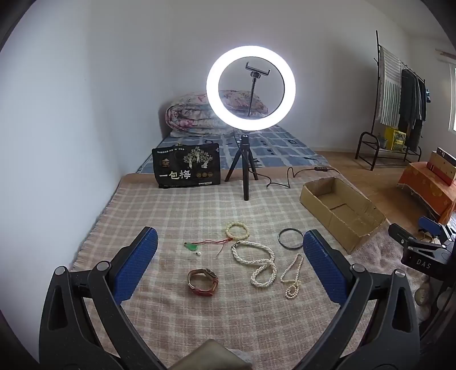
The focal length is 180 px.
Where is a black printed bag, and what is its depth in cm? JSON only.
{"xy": [179, 166], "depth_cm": 59.1}
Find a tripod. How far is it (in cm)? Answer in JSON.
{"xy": [244, 150], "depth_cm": 55.7}
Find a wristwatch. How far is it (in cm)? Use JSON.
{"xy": [209, 274], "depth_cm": 30.7}
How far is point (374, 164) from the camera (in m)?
1.46
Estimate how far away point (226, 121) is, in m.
0.50
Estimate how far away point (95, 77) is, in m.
0.38
